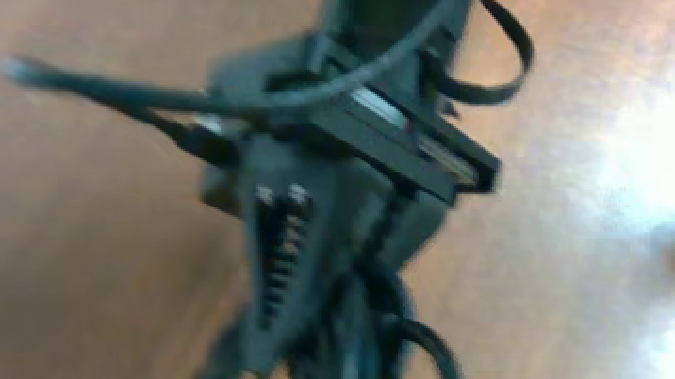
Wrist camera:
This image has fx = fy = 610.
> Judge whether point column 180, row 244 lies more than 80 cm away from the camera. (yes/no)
no
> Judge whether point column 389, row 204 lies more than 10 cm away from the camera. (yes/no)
yes
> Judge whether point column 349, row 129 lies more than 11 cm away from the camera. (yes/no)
yes
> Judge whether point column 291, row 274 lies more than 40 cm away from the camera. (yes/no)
no
